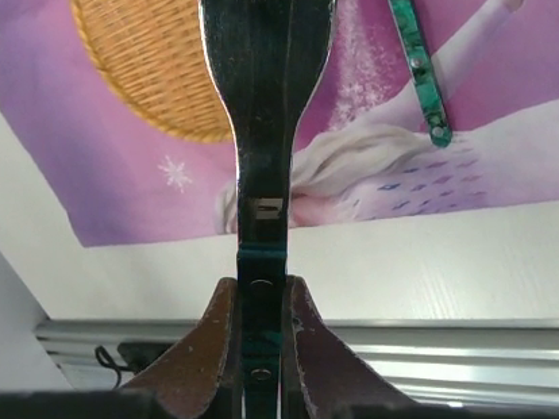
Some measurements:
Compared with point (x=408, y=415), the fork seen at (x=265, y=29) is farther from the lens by 7.4 centimeters.
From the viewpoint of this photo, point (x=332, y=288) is 45.8 centimeters away.
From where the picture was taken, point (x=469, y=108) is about 31.4 centimeters away.
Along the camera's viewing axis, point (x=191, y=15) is 36.0 centimeters out.
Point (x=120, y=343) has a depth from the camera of 68.7 centimeters.
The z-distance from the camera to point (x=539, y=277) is 36.0 centimeters.
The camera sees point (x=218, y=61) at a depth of 10.9 centimeters.
